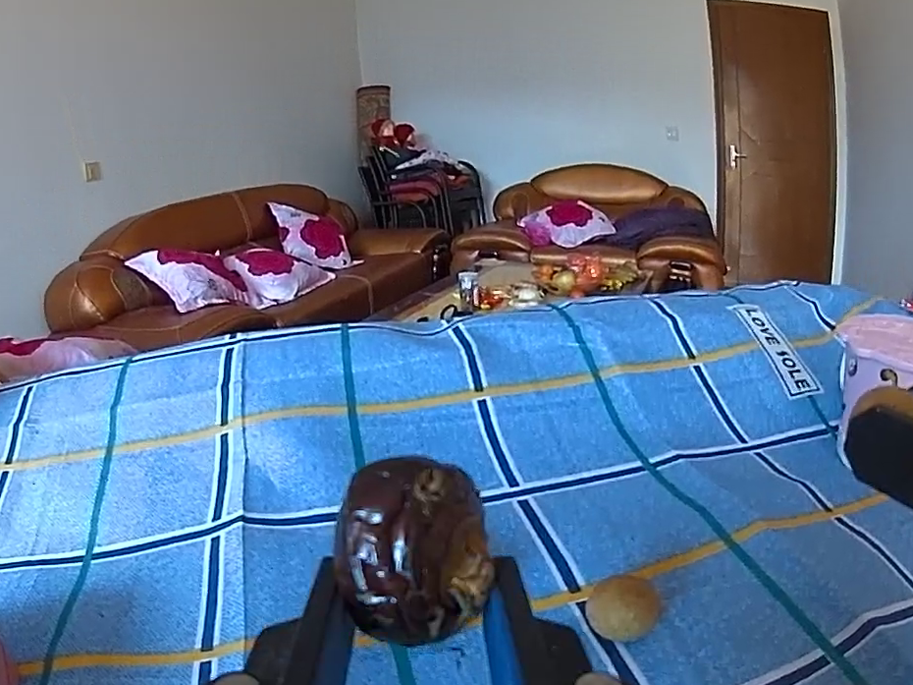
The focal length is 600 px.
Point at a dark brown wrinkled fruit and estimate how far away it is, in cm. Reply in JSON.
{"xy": [415, 569], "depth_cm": 10.3}
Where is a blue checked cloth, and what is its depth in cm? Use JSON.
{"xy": [142, 512], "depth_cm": 30.1}
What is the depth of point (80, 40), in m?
2.01
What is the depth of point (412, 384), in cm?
36.6
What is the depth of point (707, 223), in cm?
305.0
